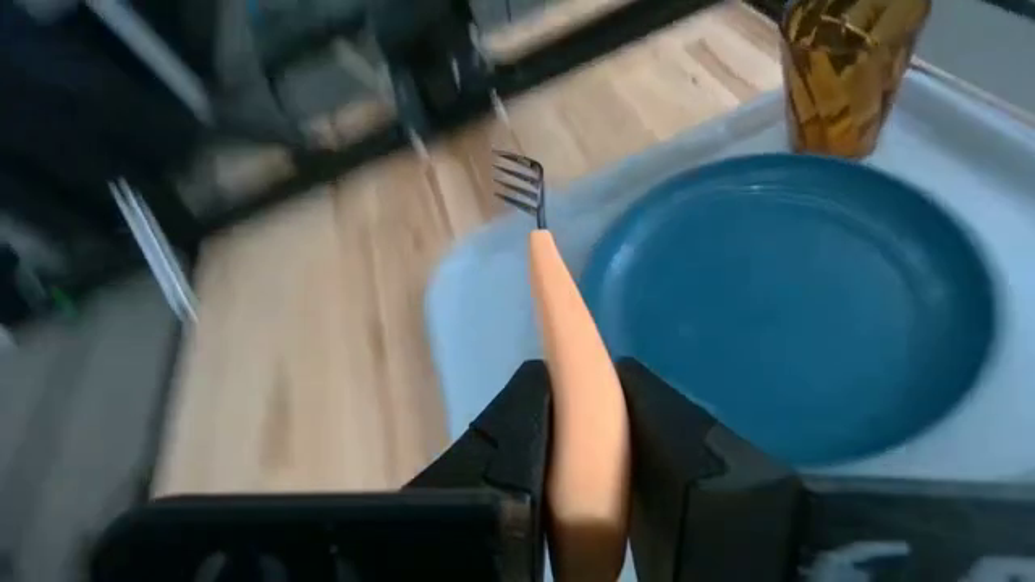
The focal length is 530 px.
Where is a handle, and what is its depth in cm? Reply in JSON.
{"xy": [587, 477], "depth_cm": 7.1}
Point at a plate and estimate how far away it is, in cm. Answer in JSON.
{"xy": [785, 280], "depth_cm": 37.4}
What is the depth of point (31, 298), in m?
0.665
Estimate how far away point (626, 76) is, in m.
0.597
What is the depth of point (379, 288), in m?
0.512
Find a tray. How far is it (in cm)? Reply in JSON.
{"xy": [958, 146], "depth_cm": 39.2}
